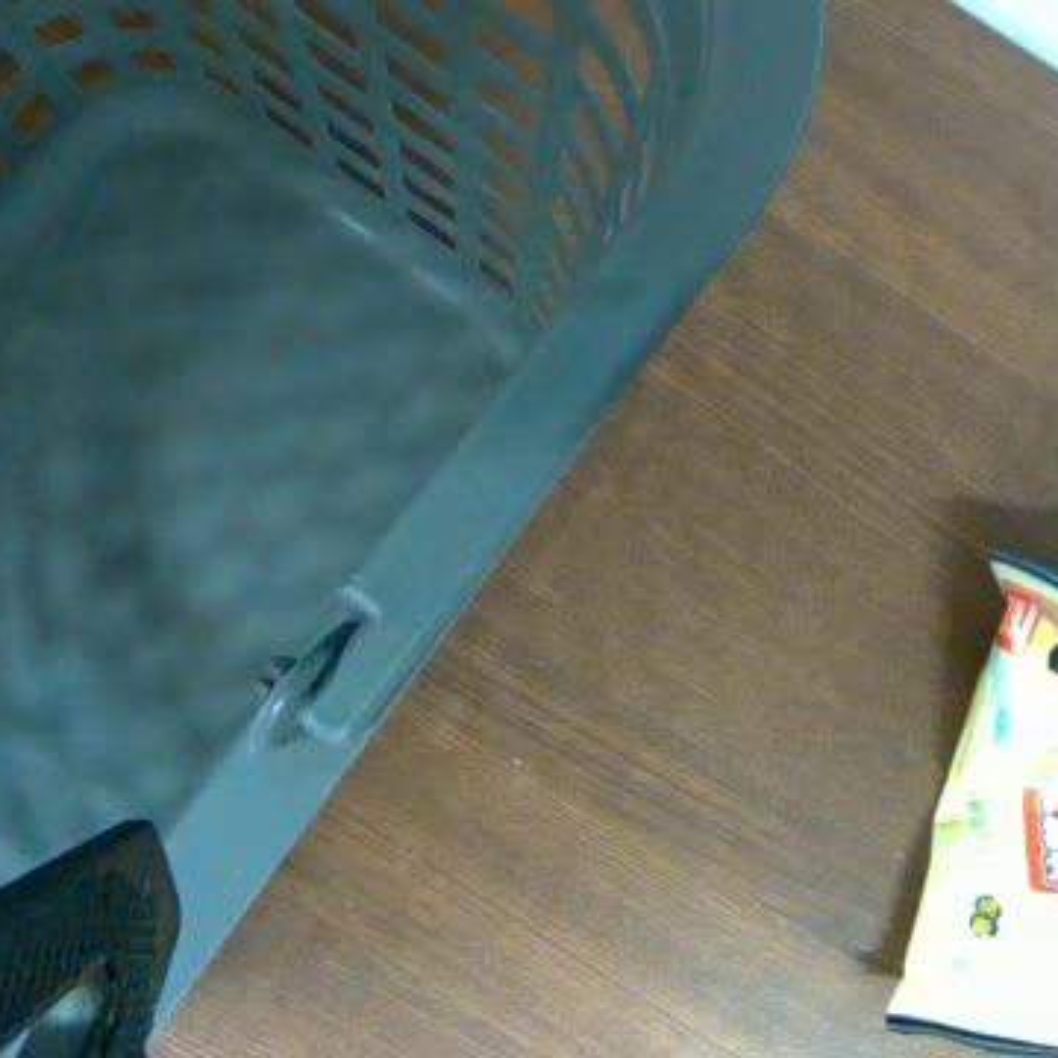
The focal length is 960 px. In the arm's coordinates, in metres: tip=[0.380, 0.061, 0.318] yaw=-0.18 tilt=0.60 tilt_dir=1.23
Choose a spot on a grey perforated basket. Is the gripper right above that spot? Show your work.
Grey perforated basket: at (207, 280)
Going straight down, the gripper lands at: (566, 707)
Error right in the picture ≈ -0.153 m
Error up in the picture ≈ 0.174 m
Picture right, in the arm's axes = (cos(yaw), sin(yaw)) = (cos(-0.18), sin(-0.18)) = (0.984, -0.179)
Picture up, in the arm's axes = (-sin(yaw), cos(yaw)) = (0.179, 0.984)
Move = error right × picture right + error up × picture up = -0.153 × (0.984, -0.179) + 0.174 × (0.179, 0.984) = (-0.119, 0.199) m
New position = tip + move = (0.380, 0.061) + (-0.119, 0.199) = (0.261, 0.260) m
Length of the move = √((-0.119)² + 0.199²) = 0.232 m
Lined up (within 0.02 m)? 0.232 ≥ 0.02, so no
